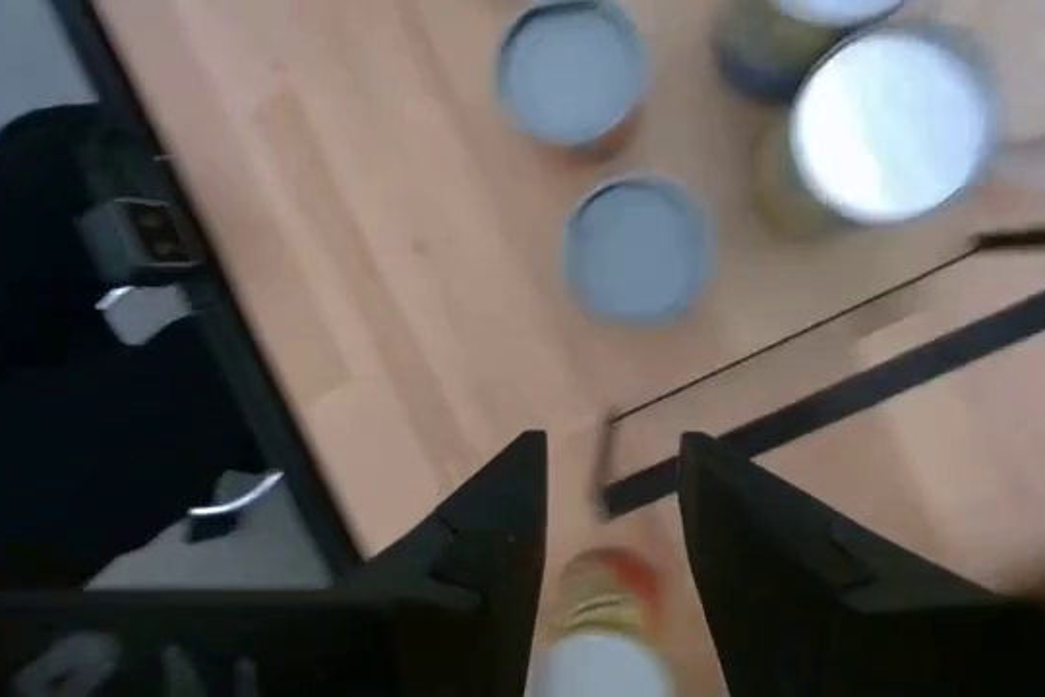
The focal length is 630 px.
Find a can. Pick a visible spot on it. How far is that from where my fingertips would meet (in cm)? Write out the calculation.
Where the fingertips would meet: pixel (629, 453), depth ≈ 10.9 cm
Can: pixel (573, 64), depth ≈ 26.6 cm
Forward = object depth - fingertip depth = 26.6 - 10.9 = 15.7 cm
Right of the fingertips ≈ -0.9 cm
Down from the fingertips ≈ -13.8 cm
Straight-line distance = √(forward² + right² + down²) = √(15.7² + (-0.9)² + (-13.8)²) = 20.9 cm
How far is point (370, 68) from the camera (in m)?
0.374
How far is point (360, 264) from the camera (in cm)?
38.8
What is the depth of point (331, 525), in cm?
40.6
